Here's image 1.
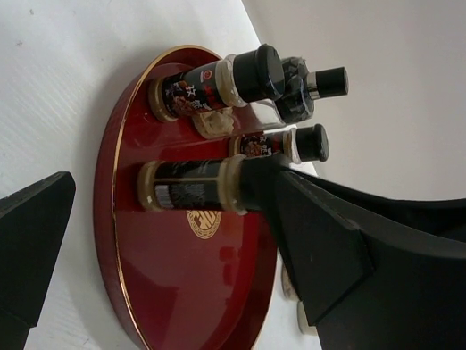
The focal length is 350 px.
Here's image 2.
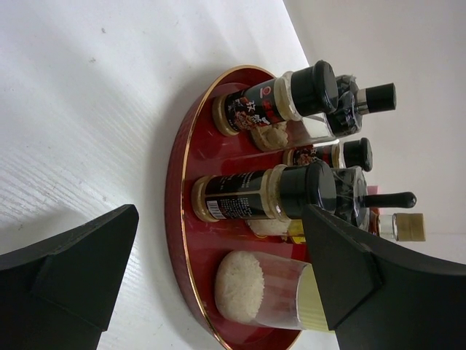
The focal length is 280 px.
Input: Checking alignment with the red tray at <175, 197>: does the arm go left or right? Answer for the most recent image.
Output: left
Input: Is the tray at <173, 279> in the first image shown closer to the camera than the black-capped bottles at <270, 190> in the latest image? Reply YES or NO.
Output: NO.
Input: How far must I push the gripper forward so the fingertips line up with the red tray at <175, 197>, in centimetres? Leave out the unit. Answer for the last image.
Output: 3.6
